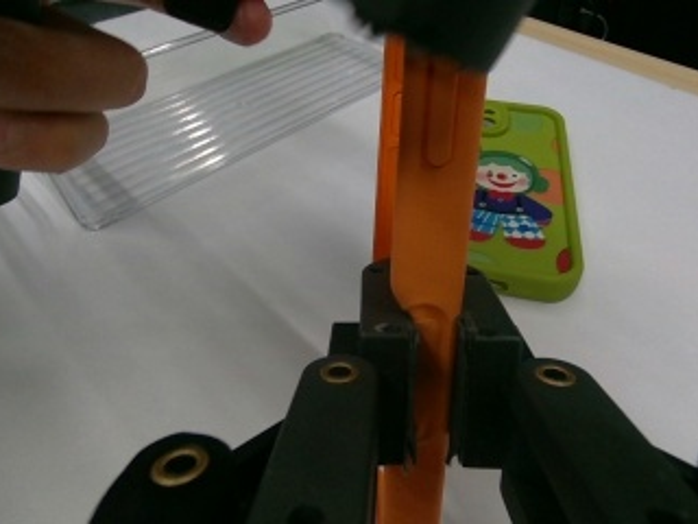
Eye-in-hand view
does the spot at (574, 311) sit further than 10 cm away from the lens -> Yes
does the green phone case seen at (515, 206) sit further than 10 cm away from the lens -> Yes
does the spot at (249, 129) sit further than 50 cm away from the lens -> No
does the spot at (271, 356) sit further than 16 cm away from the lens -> Yes
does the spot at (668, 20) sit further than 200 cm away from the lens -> No
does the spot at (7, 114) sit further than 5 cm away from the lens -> Yes
